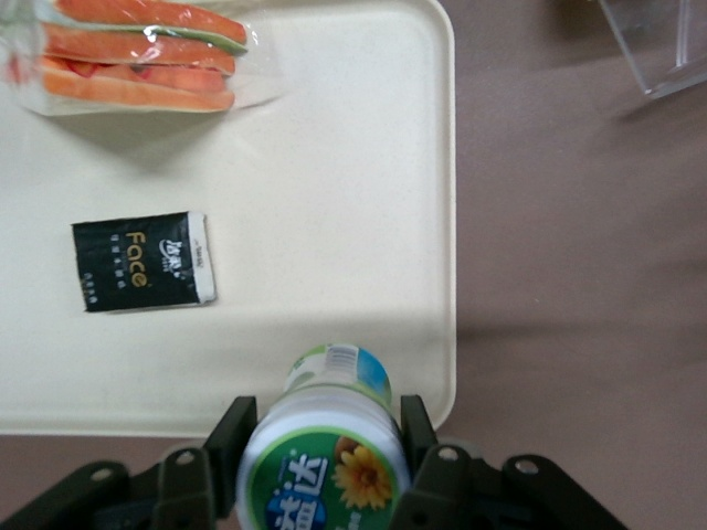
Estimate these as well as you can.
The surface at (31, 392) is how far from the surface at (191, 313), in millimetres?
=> 131 millimetres.
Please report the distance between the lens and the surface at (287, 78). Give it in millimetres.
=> 256 millimetres.
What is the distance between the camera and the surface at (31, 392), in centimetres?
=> 29.1 centimetres.
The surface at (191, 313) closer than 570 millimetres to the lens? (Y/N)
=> Y.
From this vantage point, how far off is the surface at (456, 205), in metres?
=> 0.258 metres.
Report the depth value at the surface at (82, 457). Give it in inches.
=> 11.6 inches.
